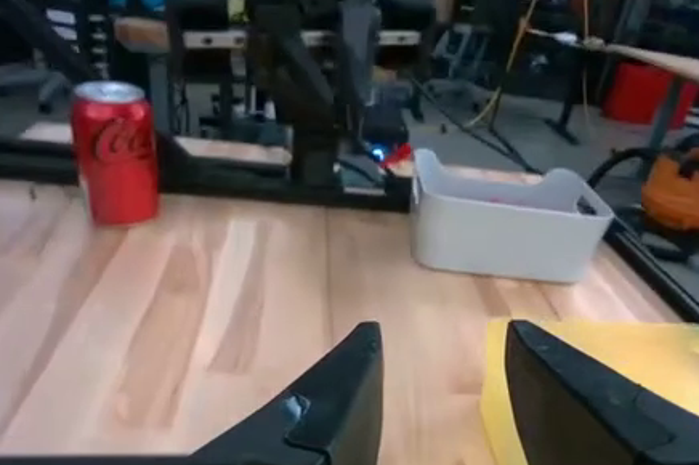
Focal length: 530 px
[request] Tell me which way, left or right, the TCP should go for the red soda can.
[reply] left
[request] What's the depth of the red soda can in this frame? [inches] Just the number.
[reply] 17.3
